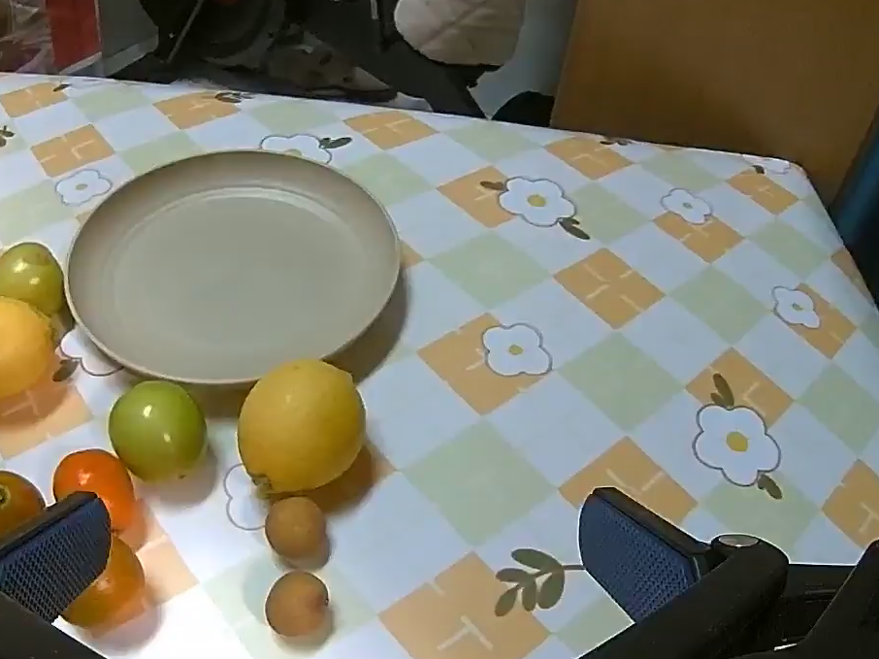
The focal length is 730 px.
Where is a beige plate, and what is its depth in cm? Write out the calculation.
Location: (218, 267)
Opposite edges: (76, 317), (385, 214)
Span in pixels = √((385 - 76)² + (317 - 214)²) = 326 px
Actual span ≈ 19.7 cm
Depth = focal length · actual span / span in pixels = 730 · 19.7 / 326 = 44.1 cm
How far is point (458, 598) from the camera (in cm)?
31.2
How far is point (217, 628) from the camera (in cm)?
29.9
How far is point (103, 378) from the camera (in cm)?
38.9
